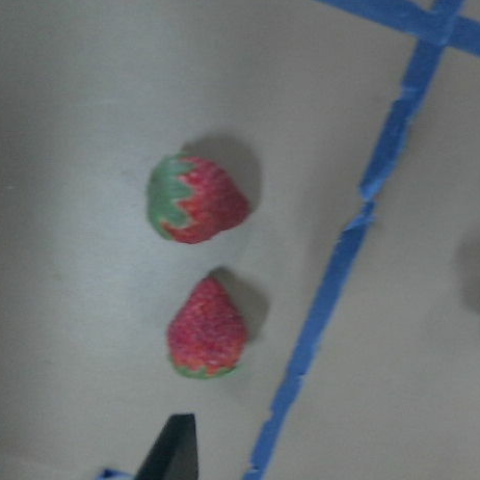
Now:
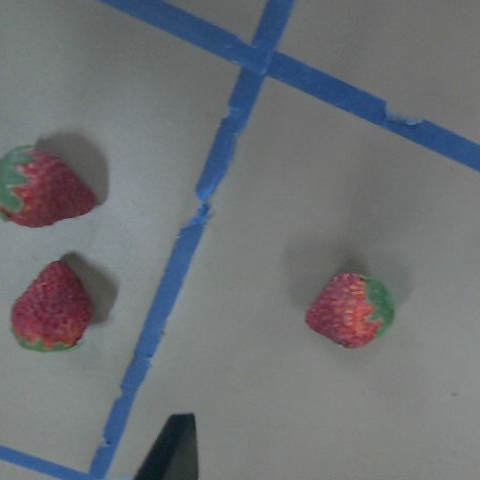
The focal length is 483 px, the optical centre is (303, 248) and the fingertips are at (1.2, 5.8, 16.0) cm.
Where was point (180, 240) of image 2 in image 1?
[340, 244]
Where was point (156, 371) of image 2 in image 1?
[309, 390]
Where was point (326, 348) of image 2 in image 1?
out of view
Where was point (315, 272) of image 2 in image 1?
out of view
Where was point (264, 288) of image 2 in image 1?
[435, 291]
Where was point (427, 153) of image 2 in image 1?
out of view
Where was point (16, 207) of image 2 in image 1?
[182, 223]
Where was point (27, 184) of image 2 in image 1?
[193, 196]
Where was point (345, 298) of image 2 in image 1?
out of view
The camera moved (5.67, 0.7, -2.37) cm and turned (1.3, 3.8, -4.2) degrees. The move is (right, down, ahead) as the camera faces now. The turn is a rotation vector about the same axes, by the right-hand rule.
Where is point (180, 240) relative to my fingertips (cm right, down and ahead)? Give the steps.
Same point in image 1: (340, 244)
Lens distortion: small
Corrected for the turn = (340, 244) rotated by (-1.3, -3.8, 4.2) degrees = (308, 256)
Parallax in x = 308 - 180 = 128 px
Pixels from centre = 308 - 303 = 5 px
Depth = (focal length × move right - pixels from centre × move ahead) / parallax = (483 × 5.67 - 5 × (-2.37)) / 128 = (2738.61 - (-11.85)) / 128 = 2750.46 / 128 = 21.5 cm
Right of the camera = (x - centre x) × depth / focal length = (180 - 303) × 21.5 / 483 = -5.5 cm
Down from the camera = (y - centre y) × depth / focal length = (240 - 248) × 21.5 / 483 = -0.4 cm
Offset = (right, down, depth) - fingertips = (-5.5, -0.4, 21.5) - (1.2, 5.8, 16.0) = (-6.7, -6.2, 5.5) cm
Between the fingers? no
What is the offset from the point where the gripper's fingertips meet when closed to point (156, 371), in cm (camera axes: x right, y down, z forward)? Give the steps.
Same point in image 1: (309, 390)
Lens distortion: small
Corrected for the turn = (309, 390) rotated by (-1.3, -3.8, 4.2) degrees = (266, 401)
Parallax in x = 266 - 156 = 110 px
Pixels from centre = 266 - 303 = -37 px
Depth = (focal length × move right - pixels from centre × move ahead) / parallax = (483 × 5.67 - (-37) × (-2.37)) / 110 = (2738.61 - 87.69) / 110 = 2650.92 / 110 = 24.1 cm
Right of the camera = (x - centre x) × depth / focal length = (156 - 303) × 24.1 / 483 = -7.3 cm
Down from the camera = (y - centre y) × depth / focal length = (371 - 248) × 24.1 / 483 = 6.1 cm
Offset = (right, down, depth) - fingertips = (-7.3, 6.1, 24.1) - (1.2, 5.8, 16.0) = (-8.5, 0.3, 8.1) cm
Between the fingers? no
